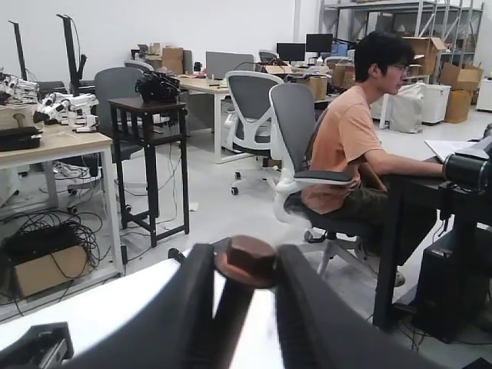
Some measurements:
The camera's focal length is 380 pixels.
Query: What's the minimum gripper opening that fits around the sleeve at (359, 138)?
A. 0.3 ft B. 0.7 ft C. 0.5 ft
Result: C
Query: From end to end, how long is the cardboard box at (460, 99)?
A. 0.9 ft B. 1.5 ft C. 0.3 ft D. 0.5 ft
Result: B
